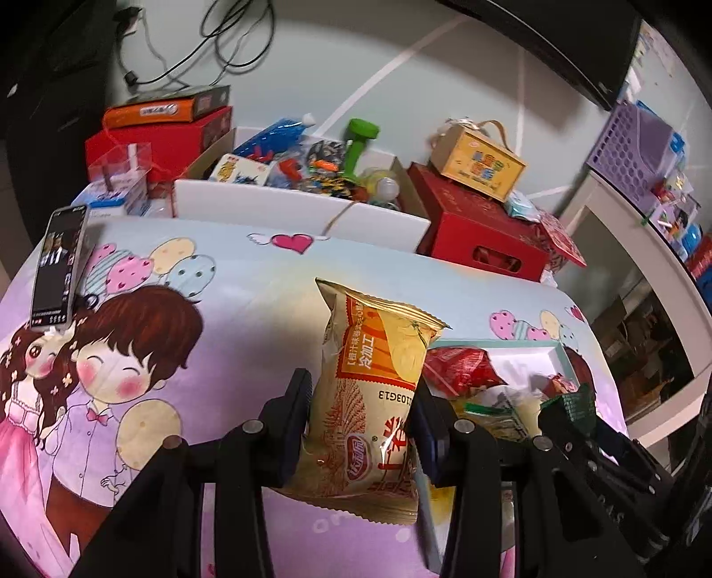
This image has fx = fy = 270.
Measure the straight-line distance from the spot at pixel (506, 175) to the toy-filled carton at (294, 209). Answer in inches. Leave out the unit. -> 20.1
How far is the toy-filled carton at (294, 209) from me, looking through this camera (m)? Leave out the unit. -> 0.369
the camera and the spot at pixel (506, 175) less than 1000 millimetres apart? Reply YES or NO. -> YES.
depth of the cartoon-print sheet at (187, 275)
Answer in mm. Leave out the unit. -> 260
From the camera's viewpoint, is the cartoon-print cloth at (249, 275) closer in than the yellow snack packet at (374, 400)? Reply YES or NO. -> NO.
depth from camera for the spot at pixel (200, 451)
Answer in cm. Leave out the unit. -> 6.7
